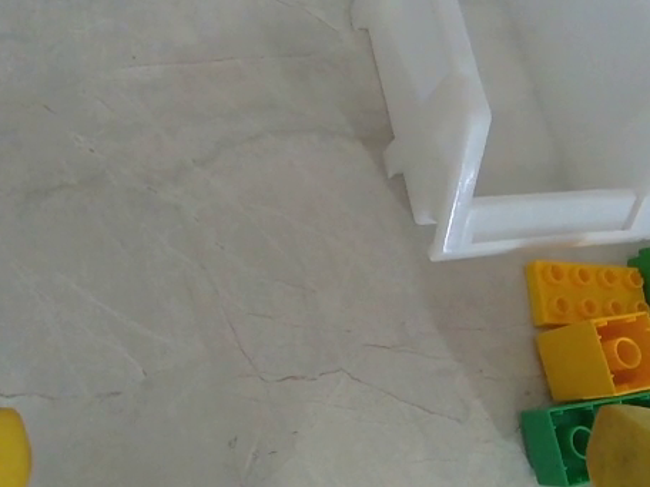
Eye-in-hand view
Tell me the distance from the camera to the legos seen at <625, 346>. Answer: about 0.250 metres
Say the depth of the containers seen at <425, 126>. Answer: about 0.249 metres
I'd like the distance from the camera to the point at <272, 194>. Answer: about 0.263 metres
